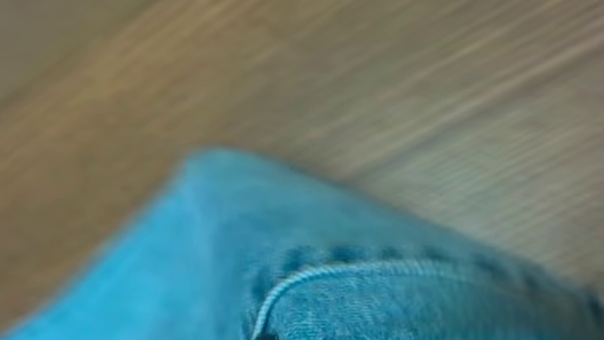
- distant one of pixel (244,39), pixel (553,228): pixel (244,39)
- estimated 3D distance, pixel (154,106) to pixel (244,39): 6.8 centimeters
- farthest of pixel (50,198) and pixel (495,113): pixel (50,198)
- pixel (343,103) distance from lens: 26.4 centimeters
